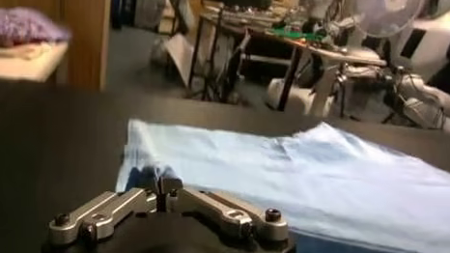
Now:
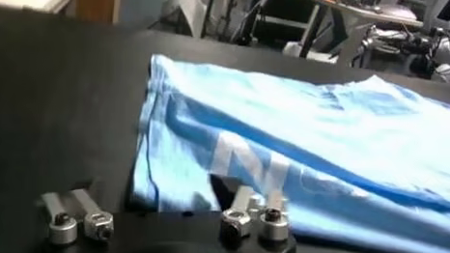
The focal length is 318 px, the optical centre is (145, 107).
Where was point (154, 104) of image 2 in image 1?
[128, 169]
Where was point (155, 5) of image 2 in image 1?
[145, 48]
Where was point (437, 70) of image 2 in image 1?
[407, 102]
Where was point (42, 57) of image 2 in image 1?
[36, 128]
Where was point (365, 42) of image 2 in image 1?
[340, 78]
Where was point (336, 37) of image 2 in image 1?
[316, 73]
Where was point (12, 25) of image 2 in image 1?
[10, 98]
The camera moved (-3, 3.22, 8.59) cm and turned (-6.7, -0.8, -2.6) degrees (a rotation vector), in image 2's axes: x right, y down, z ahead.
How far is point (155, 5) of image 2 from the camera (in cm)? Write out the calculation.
Match in image 1: (145, 48)
Lens distortion: small
With the camera's turn undone = (145, 48) rotated by (6.7, 0.8, 2.6) degrees = (153, 9)
Disparity in y = 9 - 5 = 4 px, too small to triangulate
Estimated depth: about 445.9 cm
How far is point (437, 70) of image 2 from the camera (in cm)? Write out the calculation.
Match in image 1: (407, 102)
Lens distortion: small
With the camera's turn undone = (407, 102) rotated by (6.7, 0.8, 2.6) degrees = (417, 77)
Disparity in x = 417 - 437 = -20 px
Pixels from centre = 417 - 145 = 272 px
Depth = (focal length * move right - pixels from centre * move ahead) / disparity = (318 * (-3) - 272 * 8.59) / (-20) = (-954 - 2336.48) / (-20) = -3290.48 / (-20) = 164.5 cm
